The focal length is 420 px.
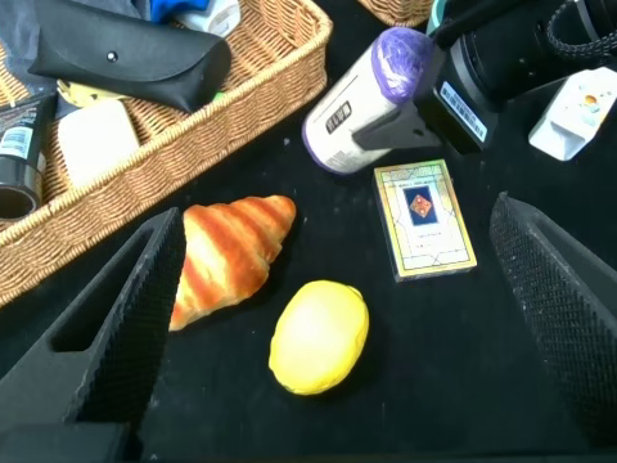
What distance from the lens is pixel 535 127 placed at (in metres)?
0.376

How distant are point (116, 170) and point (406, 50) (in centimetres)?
21.7

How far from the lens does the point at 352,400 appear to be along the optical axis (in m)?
0.298

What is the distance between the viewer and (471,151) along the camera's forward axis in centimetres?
23.6

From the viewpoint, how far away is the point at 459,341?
31.4 cm

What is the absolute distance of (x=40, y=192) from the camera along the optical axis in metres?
0.331

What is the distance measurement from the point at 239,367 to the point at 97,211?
163 mm

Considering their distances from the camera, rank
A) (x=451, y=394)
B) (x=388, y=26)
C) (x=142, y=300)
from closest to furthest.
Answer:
(x=142, y=300) < (x=451, y=394) < (x=388, y=26)

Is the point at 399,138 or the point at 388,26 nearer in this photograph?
the point at 399,138

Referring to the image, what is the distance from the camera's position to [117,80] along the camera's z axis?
0.355 m

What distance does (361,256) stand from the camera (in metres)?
0.342

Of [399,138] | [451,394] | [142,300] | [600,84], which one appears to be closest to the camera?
[142,300]

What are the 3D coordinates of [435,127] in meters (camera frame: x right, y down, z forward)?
(0.072, -0.059, 0.235)

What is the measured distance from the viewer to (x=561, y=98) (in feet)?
1.169

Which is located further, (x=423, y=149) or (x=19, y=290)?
(x=423, y=149)

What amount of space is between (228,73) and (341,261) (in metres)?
0.204

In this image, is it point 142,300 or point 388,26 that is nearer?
point 142,300

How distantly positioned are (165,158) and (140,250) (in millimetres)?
250

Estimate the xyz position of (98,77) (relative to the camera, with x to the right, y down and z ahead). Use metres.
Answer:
(-0.184, -0.134, 0.358)

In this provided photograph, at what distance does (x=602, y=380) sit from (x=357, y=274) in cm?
25.6

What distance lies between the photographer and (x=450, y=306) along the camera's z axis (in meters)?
0.324

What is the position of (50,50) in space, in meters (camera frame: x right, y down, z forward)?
(-0.230, -0.161, 0.364)

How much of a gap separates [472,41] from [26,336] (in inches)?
14.67
